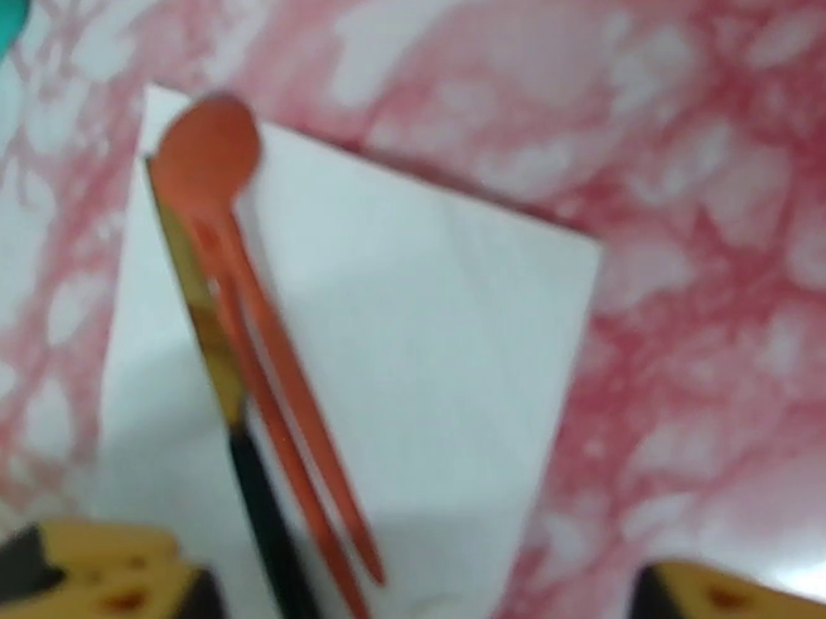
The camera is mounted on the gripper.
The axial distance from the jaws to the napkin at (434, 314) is 14.1 centimeters.
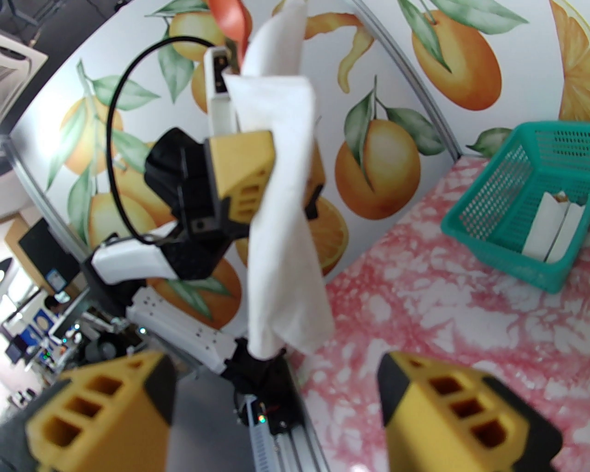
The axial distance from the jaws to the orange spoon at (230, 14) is 13.0 centimeters.
